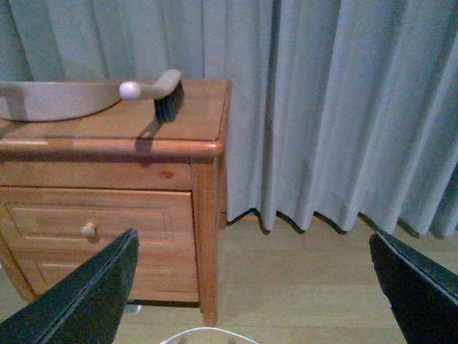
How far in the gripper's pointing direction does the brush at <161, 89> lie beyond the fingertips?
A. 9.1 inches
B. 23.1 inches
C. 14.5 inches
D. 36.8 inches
C
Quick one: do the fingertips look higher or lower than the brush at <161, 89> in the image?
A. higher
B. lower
B
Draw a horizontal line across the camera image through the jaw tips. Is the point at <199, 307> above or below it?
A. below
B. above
A
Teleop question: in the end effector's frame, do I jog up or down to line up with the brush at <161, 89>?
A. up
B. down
B
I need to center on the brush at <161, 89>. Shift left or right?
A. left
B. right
A
